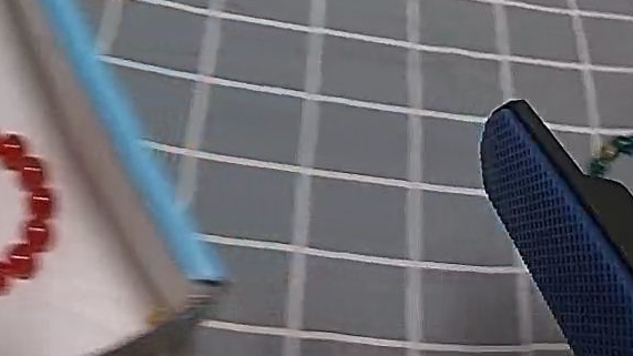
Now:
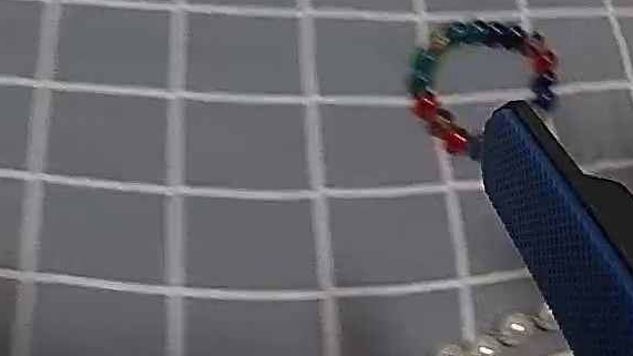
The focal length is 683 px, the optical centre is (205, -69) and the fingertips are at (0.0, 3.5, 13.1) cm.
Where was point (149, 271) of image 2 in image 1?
[394, 331]
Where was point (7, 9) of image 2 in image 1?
[270, 102]
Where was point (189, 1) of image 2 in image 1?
[423, 107]
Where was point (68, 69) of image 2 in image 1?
[324, 159]
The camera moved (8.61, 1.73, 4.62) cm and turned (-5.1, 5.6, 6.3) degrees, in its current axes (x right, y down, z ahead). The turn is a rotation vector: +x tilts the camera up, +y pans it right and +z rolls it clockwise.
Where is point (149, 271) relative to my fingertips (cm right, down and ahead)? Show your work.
In image 1: (394, 331)
Lens distortion: too large to triangulate
Depth by eye ≈ 20.4 cm
Right of the camera ≈ -1.9 cm
Down from the camera ≈ 11.2 cm
Offset = (right, down, depth) - fingertips = (-1.9, 11.2, 20.4) - (0.0, 3.5, 13.1) = (-1.9, 7.7, 7.3) cm
Between the fingers? no
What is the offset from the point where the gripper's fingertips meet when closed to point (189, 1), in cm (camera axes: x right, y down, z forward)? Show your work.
In image 1: (423, 107)
Lens distortion: too large to triangulate
Depth by eye ≈ 27.1 cm
Right of the camera = (x - centre x) · depth / focal length = (189 - 205) · 27.1 / 683 = -0.6 cm
Down from the camera = (y - centre y) · depth / focal length = (1 - (-69)) · 27.1 / 683 = 2.8 cm
Offset = (right, down, depth) - fingertips = (-0.6, 2.8, 27.1) - (0.0, 3.5, 13.1) = (-0.6, -0.7, 14.0) cm
Between the fingers? no
